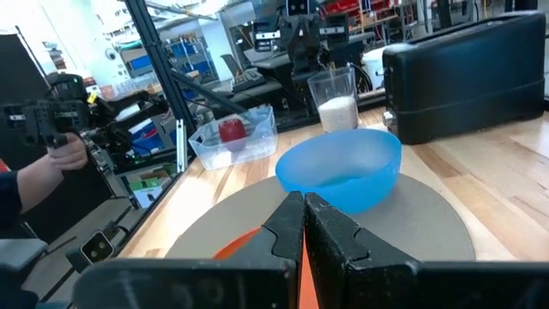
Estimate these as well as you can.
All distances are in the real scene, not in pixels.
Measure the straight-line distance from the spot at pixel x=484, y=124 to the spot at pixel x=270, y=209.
15.0 inches
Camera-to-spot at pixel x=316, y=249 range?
3.3 inches
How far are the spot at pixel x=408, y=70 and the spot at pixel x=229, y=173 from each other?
15.7 inches
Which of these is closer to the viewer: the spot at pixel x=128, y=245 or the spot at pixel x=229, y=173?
the spot at pixel x=128, y=245
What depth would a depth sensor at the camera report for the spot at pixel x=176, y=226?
18.5 inches
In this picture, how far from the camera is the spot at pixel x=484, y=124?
18.1 inches
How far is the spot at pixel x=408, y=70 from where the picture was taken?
17.4 inches
